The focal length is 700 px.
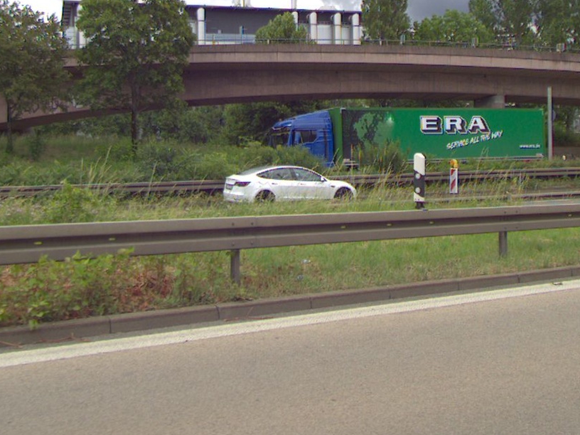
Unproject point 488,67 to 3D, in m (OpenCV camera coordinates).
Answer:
(14.47, -10.56, 51.73)

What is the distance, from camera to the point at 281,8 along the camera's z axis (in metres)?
64.5

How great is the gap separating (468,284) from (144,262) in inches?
139

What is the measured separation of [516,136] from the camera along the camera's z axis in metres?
40.4

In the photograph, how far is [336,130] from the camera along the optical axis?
116 ft

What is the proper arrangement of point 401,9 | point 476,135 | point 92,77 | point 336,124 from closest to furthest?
point 336,124
point 476,135
point 92,77
point 401,9

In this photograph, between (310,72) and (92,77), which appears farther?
(310,72)

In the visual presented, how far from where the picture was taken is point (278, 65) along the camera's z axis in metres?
50.2

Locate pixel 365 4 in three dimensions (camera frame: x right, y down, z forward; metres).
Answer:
(7.07, -19.27, 65.22)

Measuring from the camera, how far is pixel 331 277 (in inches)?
288

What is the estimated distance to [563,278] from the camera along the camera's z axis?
28.0 feet

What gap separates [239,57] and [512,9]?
111 ft

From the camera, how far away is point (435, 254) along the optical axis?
8.79 metres

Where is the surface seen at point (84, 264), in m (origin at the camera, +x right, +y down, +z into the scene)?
(-1.78, 0.39, 5.95)

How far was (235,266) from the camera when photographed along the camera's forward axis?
23.6 feet

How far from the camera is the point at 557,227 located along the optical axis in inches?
460

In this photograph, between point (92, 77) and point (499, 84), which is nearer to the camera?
point (92, 77)

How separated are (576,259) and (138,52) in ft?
135

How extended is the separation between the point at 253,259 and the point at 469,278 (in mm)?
2389

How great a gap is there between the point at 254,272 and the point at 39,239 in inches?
88.7

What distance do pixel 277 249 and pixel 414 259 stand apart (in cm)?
167

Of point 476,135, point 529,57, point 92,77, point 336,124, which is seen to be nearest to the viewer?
point 336,124

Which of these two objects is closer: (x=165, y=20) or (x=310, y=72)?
(x=165, y=20)
